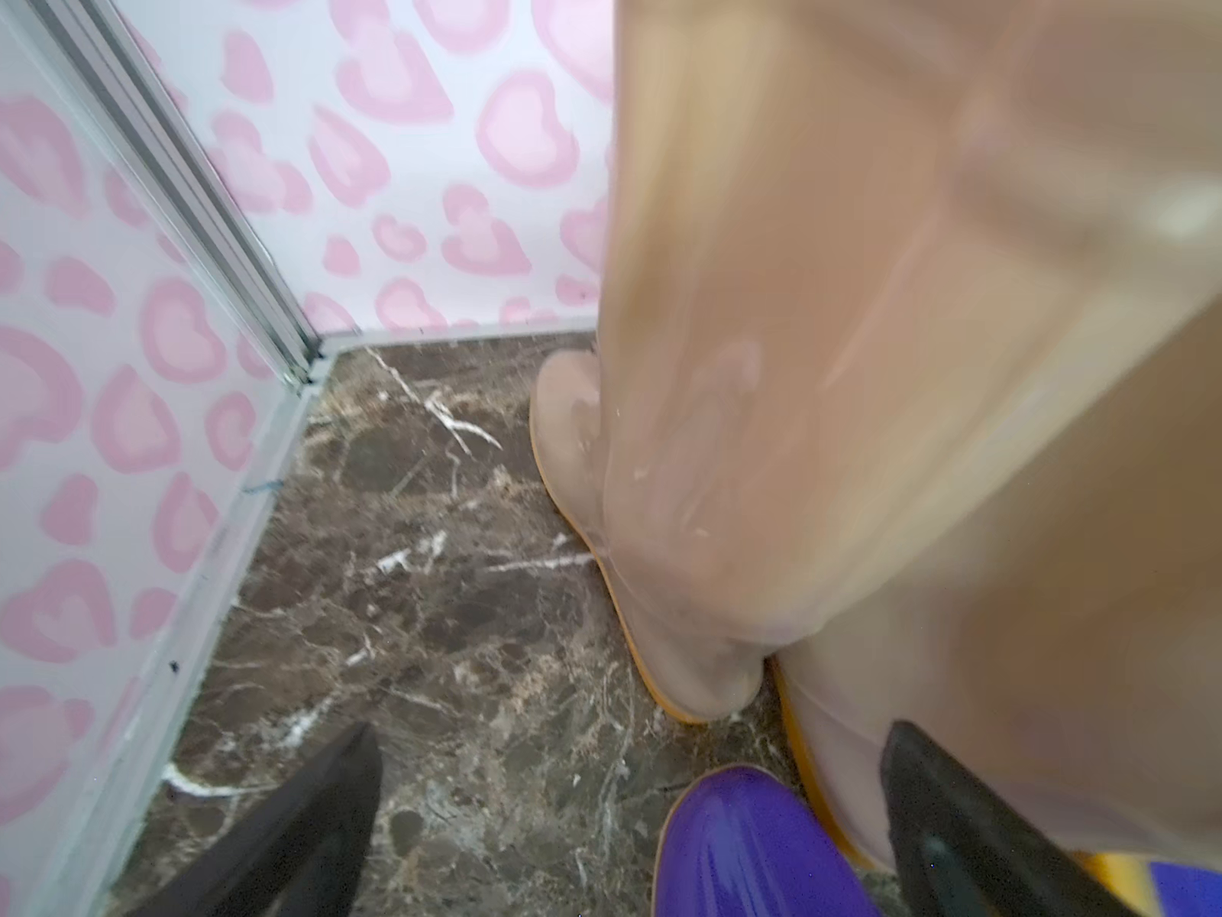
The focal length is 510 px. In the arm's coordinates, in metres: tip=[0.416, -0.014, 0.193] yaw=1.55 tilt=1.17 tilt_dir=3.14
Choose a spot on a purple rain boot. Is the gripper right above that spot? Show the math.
Purple rain boot: at (748, 854)
Where the gripper would land: (644, 846)
Offset right in the image: about 0.039 m
Offset up in the image: about -0.006 m
Image right, in the arm's axes = (cos(yaw), sin(yaw)) = (cos(1.55), sin(1.55)) = (0.021, 1.000)
Image up, in the arm's axes = (-sin(yaw), cos(yaw)) = (-1.000, 0.021)
Move = offset right * image right + offset up * image up = 0.039 * (0.021, 1.000) + (-0.006) * (-1.000, 0.021) = (0.007, 0.039) m
New position = tip + move = (0.416, -0.014) + (0.007, 0.039) = (0.423, 0.025) m
Distance to move = sqrt(0.007^2 + 0.039^2) = 0.040 m
Lined up (within 0.02 m)? 0.040 >= 0.02, so no
